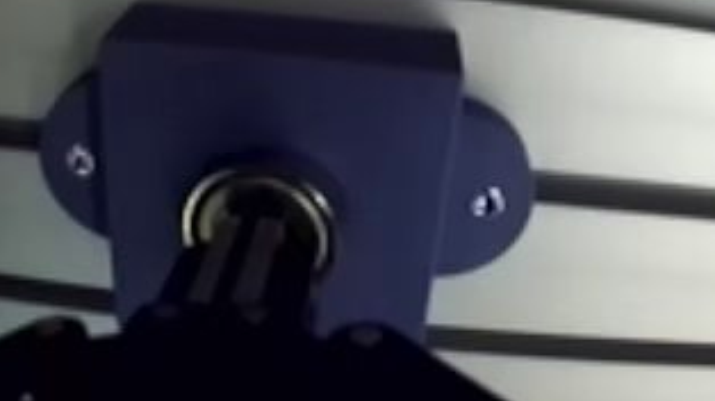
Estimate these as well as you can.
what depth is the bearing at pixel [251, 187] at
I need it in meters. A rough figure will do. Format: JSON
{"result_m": 0.18}
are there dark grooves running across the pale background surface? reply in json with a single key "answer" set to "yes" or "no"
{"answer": "yes"}
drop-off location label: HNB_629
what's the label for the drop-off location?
HNB_629
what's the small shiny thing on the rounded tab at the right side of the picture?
a screw
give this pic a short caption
gripper reaching into a mounted part
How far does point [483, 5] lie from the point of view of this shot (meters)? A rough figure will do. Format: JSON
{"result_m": 0.19}
